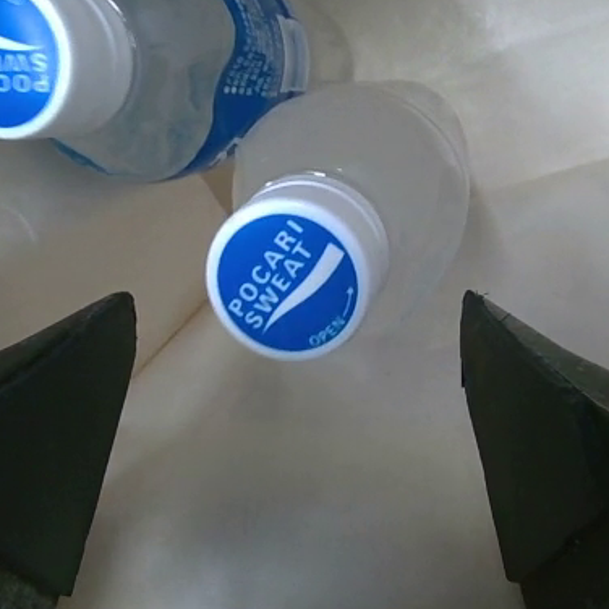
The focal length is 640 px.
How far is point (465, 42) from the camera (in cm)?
28.8
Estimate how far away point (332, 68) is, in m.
0.288
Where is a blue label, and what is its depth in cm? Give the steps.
Pixel: (289, 279)
Edge pixels: (217, 282), (357, 282)
Span in pixels = 357 - 217 = 140 px
Actual span ~ 2.5 cm
Distance from the camera = focal length * actual span / span in pixels = 640 * 2.5 / 140 = 11.4 cm
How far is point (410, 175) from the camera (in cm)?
14.6
